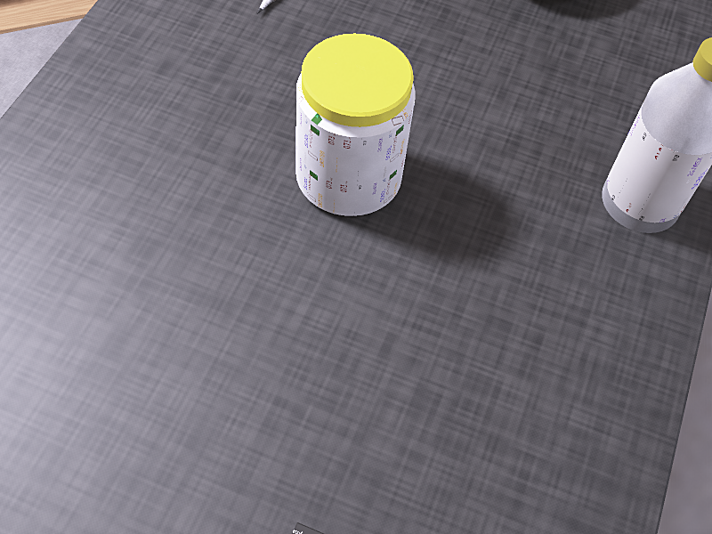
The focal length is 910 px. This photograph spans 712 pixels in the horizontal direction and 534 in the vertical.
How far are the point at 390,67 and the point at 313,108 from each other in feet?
0.21

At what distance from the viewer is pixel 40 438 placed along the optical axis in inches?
24.39

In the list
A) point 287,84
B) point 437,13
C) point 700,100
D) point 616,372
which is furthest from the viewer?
point 437,13

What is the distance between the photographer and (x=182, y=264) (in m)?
0.70

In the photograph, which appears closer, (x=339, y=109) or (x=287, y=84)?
(x=339, y=109)

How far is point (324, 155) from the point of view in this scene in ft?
2.19

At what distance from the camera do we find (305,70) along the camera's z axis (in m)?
0.65

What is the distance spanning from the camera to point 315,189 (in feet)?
2.33

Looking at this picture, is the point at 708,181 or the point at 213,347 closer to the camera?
the point at 213,347

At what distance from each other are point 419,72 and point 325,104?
0.698ft

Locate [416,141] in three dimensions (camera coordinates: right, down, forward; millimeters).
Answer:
(52, -106, 776)

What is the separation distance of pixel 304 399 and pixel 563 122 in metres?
0.34

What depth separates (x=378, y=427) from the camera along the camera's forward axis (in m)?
0.64

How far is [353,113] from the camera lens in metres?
0.63

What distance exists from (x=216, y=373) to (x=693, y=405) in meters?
1.07

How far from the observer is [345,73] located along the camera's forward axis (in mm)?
647

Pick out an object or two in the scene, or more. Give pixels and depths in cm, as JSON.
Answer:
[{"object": "jar", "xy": [352, 123], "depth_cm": 63.5}]

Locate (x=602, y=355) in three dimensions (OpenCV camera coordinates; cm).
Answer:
(18.3, 6.6, 67.8)
